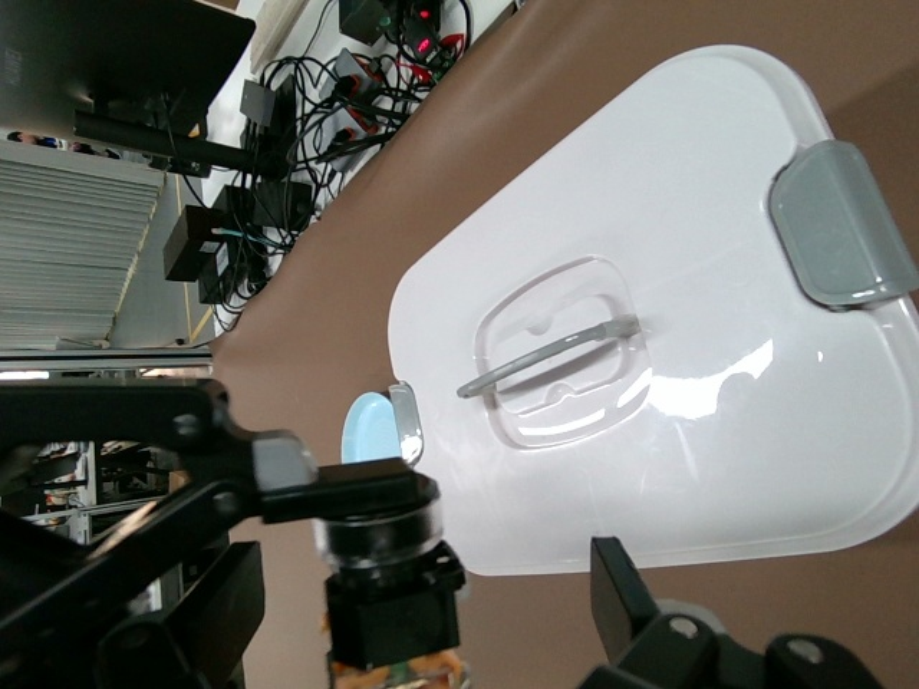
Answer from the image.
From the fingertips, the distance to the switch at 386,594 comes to 0.7 inches.
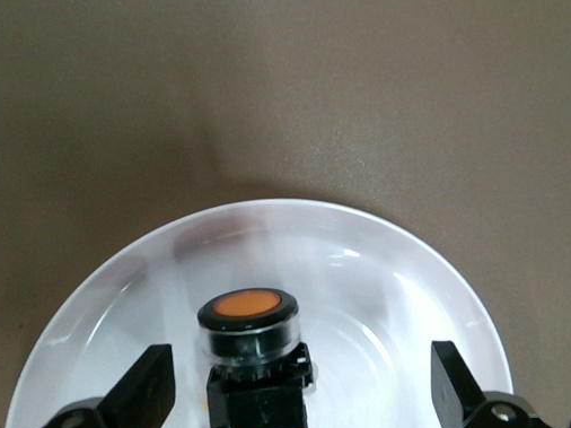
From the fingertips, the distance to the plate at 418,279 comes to 2.0 inches.
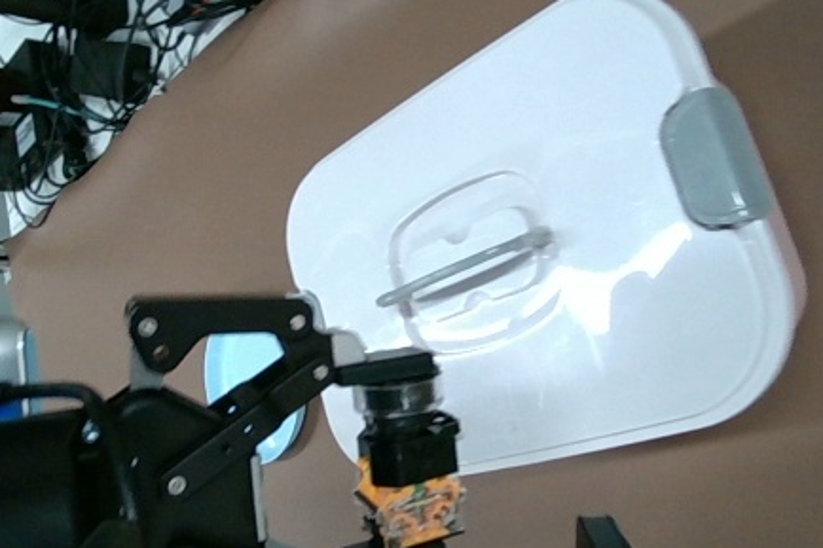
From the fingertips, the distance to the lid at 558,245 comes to 10.5 inches.
